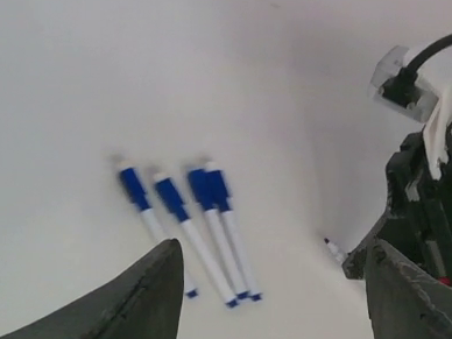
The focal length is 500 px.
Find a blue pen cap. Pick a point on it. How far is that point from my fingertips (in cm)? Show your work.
Where the fingertips would meet: pixel (274, 249), depth ≈ 14.9 cm
Blue pen cap: pixel (166, 188), depth ≈ 37.0 cm
Ahead = object depth - fingertip depth = 37.0 - 14.9 = 22.1 cm
Right of the fingertips ≈ -8.2 cm
Down from the fingertips ≈ -1.9 cm
Total distance = √(ahead² + right² + down²) = √(22.1² + (-8.2)² + (-1.9)²) = 23.6 cm
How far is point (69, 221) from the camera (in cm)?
34.3
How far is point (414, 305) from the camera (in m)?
0.094
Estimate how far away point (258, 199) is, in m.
0.407
